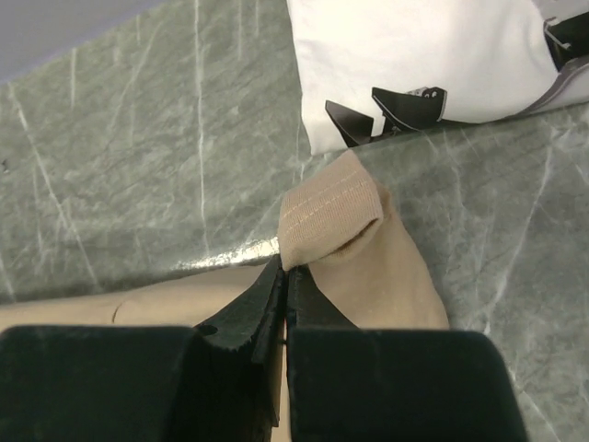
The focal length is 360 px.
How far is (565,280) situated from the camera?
0.268m

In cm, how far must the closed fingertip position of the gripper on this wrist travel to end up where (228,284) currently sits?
16.0

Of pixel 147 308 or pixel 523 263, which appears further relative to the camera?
pixel 147 308

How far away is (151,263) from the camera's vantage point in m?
0.351

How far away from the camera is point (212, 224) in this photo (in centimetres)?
33.6

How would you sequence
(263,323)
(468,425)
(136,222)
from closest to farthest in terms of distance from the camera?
1. (468,425)
2. (263,323)
3. (136,222)

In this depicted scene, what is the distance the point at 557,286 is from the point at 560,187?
0.075 m

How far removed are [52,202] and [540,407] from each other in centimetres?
48.7

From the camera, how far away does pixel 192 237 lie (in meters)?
0.341

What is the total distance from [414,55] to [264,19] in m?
0.159

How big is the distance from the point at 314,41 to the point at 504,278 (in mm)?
229

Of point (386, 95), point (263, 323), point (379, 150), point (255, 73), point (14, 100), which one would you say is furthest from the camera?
point (14, 100)

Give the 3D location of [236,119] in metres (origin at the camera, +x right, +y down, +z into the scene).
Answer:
(-0.060, -0.092, 0.332)

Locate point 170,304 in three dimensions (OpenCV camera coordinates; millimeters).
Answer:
(-112, 72, 306)

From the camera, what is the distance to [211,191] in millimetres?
337

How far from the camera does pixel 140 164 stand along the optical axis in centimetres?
35.5

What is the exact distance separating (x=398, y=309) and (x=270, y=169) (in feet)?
0.524

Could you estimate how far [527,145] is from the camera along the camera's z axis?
27.5cm

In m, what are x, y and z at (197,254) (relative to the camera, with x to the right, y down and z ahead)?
(-0.099, 0.033, 0.340)

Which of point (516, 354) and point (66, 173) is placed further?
point (66, 173)

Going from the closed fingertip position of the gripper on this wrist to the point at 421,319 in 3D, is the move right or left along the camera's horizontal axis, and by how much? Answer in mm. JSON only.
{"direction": "right", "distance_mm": 96}

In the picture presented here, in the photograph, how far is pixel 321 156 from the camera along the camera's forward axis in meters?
0.313

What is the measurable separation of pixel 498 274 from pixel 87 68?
1.427 feet

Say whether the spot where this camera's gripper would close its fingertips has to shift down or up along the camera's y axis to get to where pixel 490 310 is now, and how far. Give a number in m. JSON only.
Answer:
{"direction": "down", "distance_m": 0.053}

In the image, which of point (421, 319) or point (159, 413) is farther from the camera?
point (421, 319)

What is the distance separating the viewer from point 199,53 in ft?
1.119

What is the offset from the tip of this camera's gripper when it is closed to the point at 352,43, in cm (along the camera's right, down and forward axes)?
(4.0, -13.9, 9.7)
